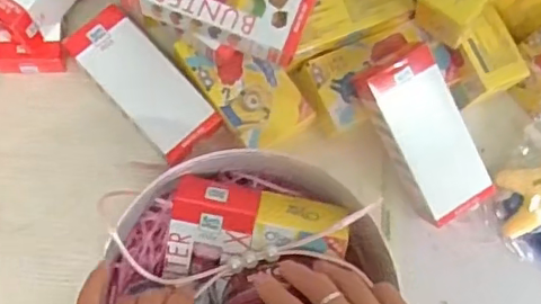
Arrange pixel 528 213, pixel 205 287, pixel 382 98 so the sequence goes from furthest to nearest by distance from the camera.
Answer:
1. pixel 528 213
2. pixel 382 98
3. pixel 205 287

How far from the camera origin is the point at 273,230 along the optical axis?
19.25 inches

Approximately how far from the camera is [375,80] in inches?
22.20

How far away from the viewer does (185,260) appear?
507mm

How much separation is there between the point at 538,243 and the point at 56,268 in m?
0.45

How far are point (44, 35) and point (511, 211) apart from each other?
0.47 metres

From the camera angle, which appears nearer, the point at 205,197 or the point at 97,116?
the point at 205,197

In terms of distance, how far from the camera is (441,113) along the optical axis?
587mm

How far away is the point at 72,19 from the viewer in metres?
0.64

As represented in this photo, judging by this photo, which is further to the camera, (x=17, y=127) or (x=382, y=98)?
(x=17, y=127)

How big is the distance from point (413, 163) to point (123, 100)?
10.62 inches

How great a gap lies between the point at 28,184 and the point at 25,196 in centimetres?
1.3

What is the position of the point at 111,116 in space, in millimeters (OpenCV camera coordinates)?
(-160, -36, 639)

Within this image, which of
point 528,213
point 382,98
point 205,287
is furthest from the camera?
point 528,213

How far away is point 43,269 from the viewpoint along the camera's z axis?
0.59 meters

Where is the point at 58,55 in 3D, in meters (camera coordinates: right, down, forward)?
(-0.204, -0.092, 0.607)

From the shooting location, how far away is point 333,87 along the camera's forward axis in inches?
24.03

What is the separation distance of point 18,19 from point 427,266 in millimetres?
439

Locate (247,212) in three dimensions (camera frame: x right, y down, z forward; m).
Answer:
(-0.018, 0.046, 0.492)

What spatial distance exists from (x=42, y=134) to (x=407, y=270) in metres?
0.38

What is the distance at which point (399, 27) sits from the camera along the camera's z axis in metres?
0.63

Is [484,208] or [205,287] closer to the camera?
[205,287]

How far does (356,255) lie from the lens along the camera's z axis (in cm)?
53.8
